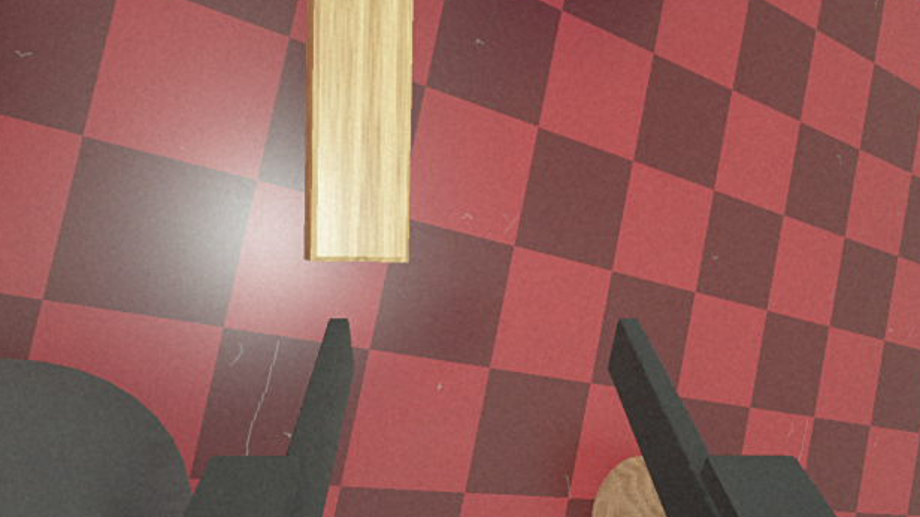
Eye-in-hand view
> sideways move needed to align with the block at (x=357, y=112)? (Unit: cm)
left 3.2
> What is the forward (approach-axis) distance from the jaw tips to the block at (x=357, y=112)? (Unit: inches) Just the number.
1.0
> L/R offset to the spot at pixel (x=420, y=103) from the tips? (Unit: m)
left 0.017
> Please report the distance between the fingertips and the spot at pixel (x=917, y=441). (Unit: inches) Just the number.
10.5
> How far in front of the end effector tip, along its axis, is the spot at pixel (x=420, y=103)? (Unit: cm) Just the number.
5.4
